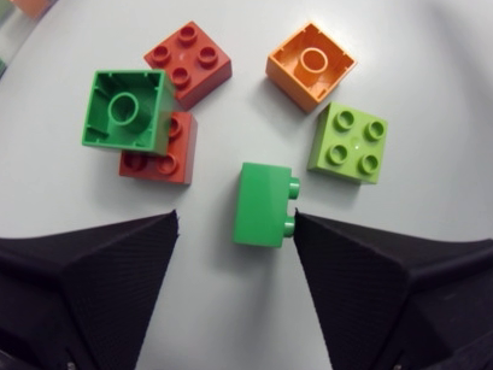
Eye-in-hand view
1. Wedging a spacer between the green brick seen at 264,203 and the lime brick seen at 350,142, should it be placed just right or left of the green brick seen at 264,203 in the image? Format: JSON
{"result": "right"}
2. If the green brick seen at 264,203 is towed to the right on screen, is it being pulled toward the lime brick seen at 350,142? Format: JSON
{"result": "yes"}
